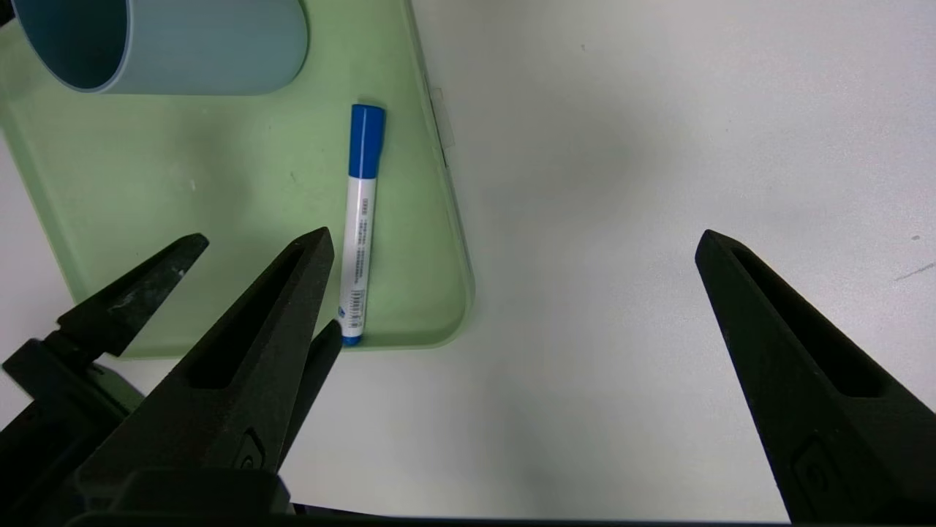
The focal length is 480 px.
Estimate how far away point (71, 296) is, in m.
0.435
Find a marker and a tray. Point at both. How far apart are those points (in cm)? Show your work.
Marker: pixel (368, 116), depth ≈ 24.9 cm
Tray: pixel (151, 169), depth ≈ 34.4 cm
Offset in the image plane ≈ 18.1 cm
Depth offset = 34.4 − 24.9 = 9.5 cm
Total distance = √(offset in the image plane² + depth offset²) = √(18.1² + 9.5²) = 20.4 cm
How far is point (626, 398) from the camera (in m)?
0.253
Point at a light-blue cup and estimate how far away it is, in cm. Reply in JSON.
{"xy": [157, 52], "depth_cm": 18.5}
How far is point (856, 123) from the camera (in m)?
0.186
